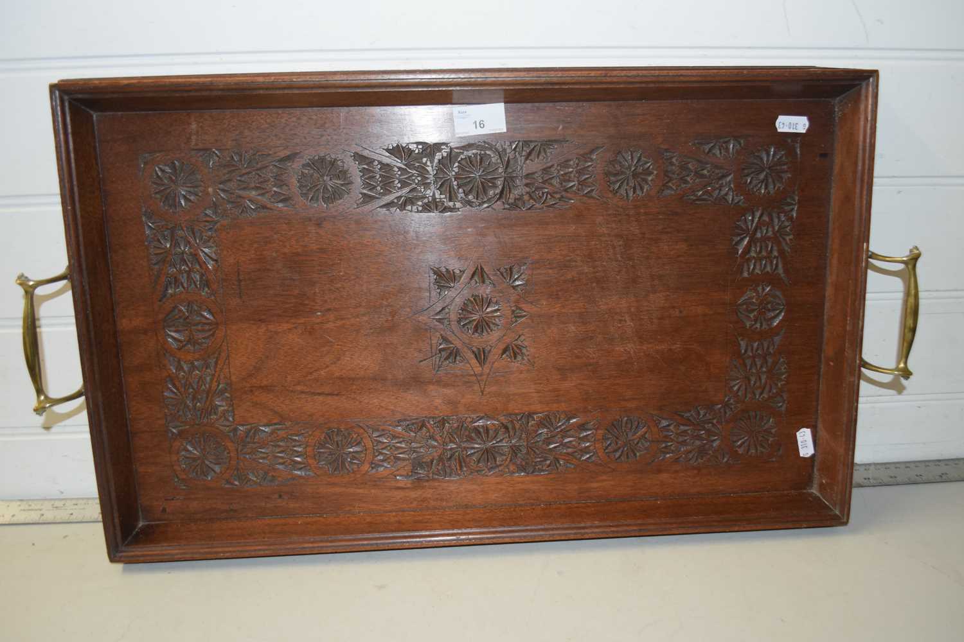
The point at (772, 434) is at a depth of 58.8 centimetres.
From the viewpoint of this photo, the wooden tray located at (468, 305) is 55.7 centimetres away.
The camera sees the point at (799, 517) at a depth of 57.4 centimetres.
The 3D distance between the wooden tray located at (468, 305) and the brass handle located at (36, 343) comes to 29.5 centimetres.
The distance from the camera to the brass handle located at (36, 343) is 53.1 centimetres.
